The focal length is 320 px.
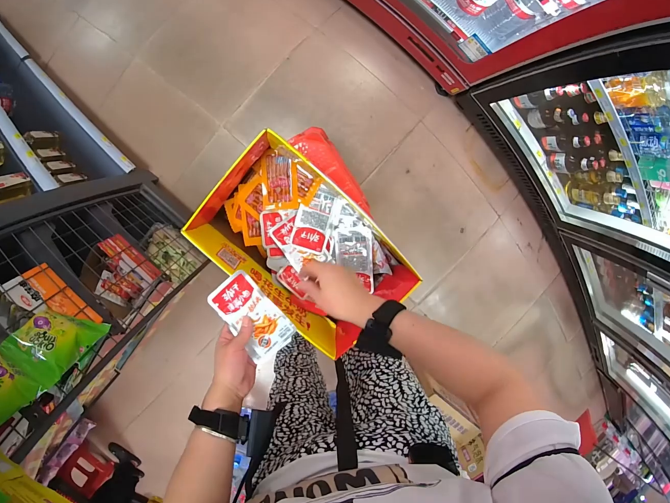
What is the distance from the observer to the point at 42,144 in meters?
0.636

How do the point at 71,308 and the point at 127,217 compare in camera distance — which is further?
the point at 127,217

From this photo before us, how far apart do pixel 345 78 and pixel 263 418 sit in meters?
1.019

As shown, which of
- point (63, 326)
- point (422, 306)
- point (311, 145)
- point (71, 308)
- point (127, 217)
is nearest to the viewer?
point (63, 326)

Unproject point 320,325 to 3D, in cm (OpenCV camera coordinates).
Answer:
(-2.4, 13.6, 57.0)

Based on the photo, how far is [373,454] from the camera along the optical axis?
0.328 m

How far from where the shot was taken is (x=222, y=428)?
32.4 cm

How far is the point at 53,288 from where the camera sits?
0.356 metres

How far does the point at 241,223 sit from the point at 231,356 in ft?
0.823

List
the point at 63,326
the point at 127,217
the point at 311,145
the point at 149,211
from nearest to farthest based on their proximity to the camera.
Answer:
the point at 63,326, the point at 311,145, the point at 127,217, the point at 149,211

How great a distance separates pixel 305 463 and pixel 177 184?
3.278 ft

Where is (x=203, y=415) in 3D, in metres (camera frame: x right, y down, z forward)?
(-0.158, 0.205, 0.329)

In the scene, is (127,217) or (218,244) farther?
(127,217)

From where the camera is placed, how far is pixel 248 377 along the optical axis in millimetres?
401

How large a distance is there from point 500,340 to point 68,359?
153.3 cm

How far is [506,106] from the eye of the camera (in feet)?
2.731

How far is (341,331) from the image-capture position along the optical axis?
1.922ft

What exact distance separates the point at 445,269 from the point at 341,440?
93.3cm

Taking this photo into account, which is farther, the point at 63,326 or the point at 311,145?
the point at 311,145

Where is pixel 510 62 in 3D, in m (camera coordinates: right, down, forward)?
(0.437, -0.441, 0.563)

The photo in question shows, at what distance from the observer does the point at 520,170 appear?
93.7cm

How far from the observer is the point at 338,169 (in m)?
0.638

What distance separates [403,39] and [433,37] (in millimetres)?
135
